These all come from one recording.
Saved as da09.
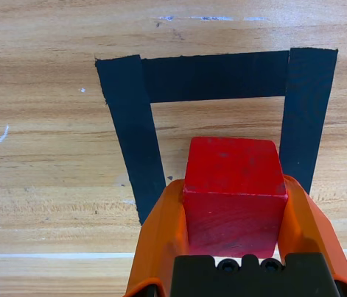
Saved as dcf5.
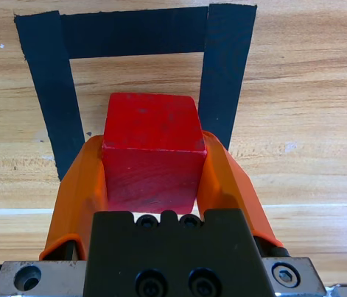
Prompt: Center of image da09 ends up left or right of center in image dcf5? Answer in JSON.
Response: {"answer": "left"}

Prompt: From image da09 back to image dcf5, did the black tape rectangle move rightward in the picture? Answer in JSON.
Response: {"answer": "no"}

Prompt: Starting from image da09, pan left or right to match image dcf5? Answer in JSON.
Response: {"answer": "right"}

